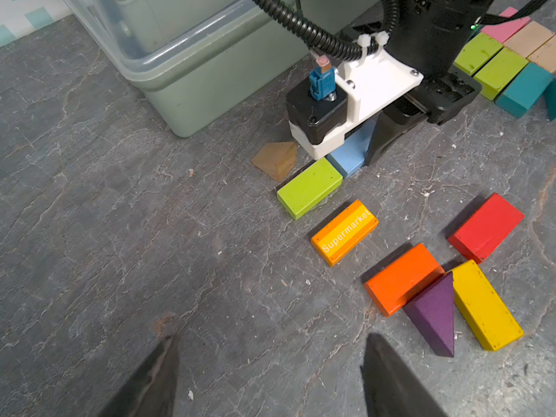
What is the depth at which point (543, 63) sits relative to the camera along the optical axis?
337 millimetres

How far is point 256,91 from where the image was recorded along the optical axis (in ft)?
1.18

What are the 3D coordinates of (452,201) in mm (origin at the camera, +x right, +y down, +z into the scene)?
(169, -8, 299)

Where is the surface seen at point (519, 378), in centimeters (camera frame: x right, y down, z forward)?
(18.4, 12.0, 24.8)

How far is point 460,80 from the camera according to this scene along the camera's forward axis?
0.23 meters

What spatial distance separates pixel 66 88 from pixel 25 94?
5.5 cm

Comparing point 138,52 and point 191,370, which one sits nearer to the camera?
point 138,52

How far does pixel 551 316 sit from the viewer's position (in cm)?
26.1

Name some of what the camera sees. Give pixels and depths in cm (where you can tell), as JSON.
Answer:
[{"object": "purple triangular prism", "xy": [435, 317], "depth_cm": 24.0}, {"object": "clear storage box", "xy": [182, 38]}, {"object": "table", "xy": [17, 203], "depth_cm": 32.0}, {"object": "yellow block", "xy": [486, 304], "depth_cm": 25.2}]

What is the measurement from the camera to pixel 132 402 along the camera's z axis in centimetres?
7.0

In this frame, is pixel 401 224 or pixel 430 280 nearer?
pixel 430 280

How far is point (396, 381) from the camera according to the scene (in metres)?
0.08

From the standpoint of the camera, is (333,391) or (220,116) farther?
(220,116)

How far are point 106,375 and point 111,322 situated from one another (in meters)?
0.04

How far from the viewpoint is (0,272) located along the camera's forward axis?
11.59 inches

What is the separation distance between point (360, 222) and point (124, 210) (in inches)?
9.33

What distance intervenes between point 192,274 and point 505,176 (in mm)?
317

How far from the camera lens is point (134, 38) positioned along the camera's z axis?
0.22m
